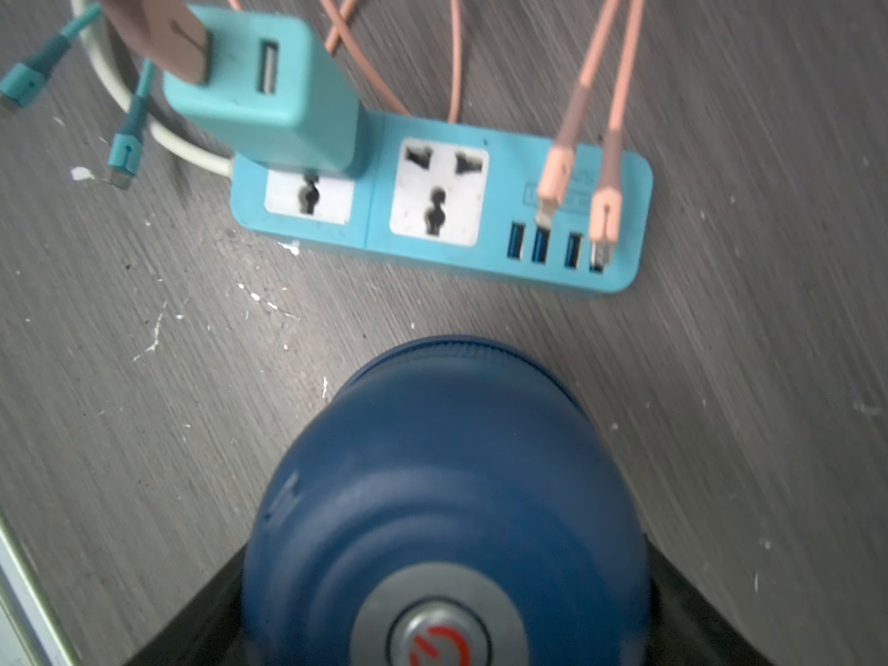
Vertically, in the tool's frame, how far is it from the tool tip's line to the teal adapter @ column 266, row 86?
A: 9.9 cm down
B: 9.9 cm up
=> B: 9.9 cm up
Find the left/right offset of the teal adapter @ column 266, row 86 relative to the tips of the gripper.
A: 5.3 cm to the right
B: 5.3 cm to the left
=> B: 5.3 cm to the left
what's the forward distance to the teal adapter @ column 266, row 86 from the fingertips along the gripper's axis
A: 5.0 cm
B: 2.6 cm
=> A: 5.0 cm
